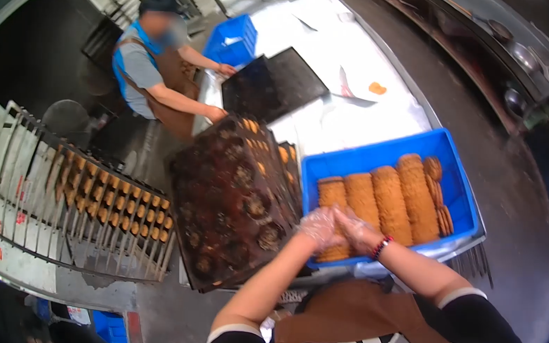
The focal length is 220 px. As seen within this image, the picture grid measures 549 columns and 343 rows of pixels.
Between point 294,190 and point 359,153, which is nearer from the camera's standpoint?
point 359,153

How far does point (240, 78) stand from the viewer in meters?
1.346

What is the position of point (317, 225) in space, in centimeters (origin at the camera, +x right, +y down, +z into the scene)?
(11.0, 13.8, 53.1)

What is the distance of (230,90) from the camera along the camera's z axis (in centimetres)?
134.8

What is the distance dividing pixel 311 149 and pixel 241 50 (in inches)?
38.72

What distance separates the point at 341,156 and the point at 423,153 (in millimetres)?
324

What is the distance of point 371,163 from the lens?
0.710 m

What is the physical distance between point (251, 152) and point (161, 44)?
2.849 ft

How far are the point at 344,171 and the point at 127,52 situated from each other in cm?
110.5

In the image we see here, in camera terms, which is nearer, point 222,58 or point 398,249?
point 398,249

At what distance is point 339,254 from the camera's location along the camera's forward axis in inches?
21.49

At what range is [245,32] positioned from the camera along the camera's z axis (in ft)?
4.463

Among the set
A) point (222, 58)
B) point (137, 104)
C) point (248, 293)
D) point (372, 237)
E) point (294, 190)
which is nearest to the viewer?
point (248, 293)

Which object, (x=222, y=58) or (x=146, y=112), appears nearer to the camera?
(x=146, y=112)

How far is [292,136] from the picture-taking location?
1005 millimetres

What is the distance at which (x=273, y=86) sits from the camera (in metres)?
1.173

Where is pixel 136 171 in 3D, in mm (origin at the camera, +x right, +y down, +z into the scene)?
(-1669, 31, 2228)

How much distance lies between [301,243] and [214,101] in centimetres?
115.3

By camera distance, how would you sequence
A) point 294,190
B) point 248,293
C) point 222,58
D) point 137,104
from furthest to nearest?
point 222,58
point 137,104
point 294,190
point 248,293

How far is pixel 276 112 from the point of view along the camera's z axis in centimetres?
108.2

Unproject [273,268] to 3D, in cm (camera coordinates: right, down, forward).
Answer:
(-0.3, 21.0, 43.2)

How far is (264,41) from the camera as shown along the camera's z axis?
57.38 inches

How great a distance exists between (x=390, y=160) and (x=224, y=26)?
5.740ft
